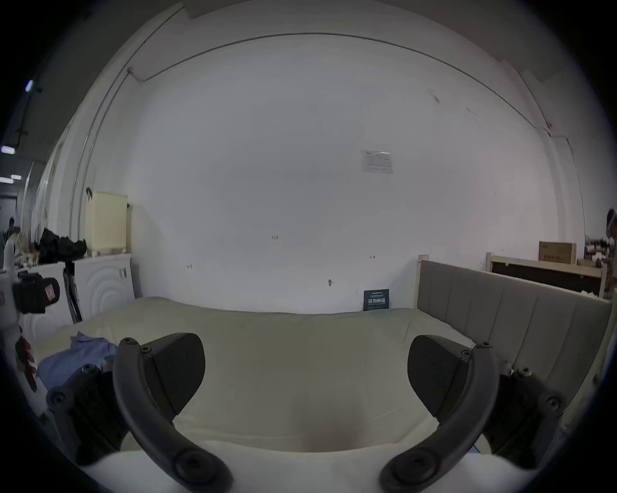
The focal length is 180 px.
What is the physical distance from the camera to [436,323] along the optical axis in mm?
721

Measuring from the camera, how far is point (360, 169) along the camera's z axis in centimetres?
110.6

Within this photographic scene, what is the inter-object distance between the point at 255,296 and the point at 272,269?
21.9 cm

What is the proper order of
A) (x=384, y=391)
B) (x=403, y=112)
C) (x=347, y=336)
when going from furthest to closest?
1. (x=403, y=112)
2. (x=347, y=336)
3. (x=384, y=391)

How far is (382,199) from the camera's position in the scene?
111.1 cm

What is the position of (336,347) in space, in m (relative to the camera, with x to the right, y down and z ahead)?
(0.115, 0.418, 0.684)

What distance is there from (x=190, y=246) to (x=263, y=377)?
1038 millimetres

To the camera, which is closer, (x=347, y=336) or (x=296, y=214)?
(x=347, y=336)

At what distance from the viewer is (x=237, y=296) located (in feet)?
3.715

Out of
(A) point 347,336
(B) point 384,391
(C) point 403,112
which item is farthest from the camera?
(C) point 403,112

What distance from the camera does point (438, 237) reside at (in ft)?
3.649

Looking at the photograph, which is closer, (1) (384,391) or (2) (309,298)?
(1) (384,391)

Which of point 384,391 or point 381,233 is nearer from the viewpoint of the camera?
point 384,391

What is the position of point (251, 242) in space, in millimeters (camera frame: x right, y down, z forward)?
(-361, -30, 1125)

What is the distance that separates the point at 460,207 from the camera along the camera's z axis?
1.100 m

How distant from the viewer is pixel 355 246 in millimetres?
1123

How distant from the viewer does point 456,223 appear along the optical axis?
1.106 metres

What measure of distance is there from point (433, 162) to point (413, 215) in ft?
1.635

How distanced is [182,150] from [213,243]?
0.850m

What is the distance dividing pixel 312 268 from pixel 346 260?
8.60 inches

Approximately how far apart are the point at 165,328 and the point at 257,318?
1.728 feet

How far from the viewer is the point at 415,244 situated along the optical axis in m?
1.116

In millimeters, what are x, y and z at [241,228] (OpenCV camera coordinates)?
(-430, -120, 1123)
